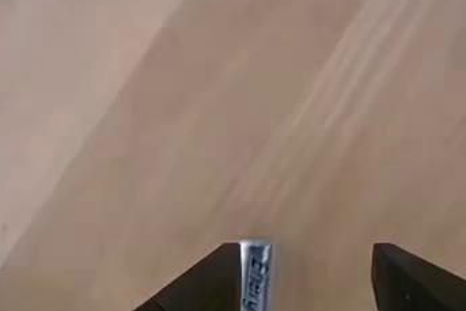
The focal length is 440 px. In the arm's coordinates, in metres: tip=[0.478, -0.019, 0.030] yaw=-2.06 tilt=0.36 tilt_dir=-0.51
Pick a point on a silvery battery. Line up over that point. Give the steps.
Silvery battery: pixel (257, 250)
Where the gripper would land: (305, 250)
Error right in the picture: about -0.015 m
Error up in the picture: about 0.001 m
Picture right, in the arm's axes = (cos(yaw), sin(yaw)) = (cos(-2.06), sin(-2.06)) = (-0.470, -0.883)
Picture up, in the arm's axes = (-sin(yaw), cos(yaw)) = (0.883, -0.470)
Move = error right * picture right + error up * picture up = -0.015 * (-0.470, -0.883) + 0.001 * (0.883, -0.470) = (0.008, 0.013) m
New position = tip + move = (0.478, -0.019) + (0.008, 0.013) = (0.486, -0.006) m
Length of the move = sqrt(0.008^2 + 0.013^2) = 0.015 m
Lined up already (within 0.02 m)? 0.015 < 0.02, so yes
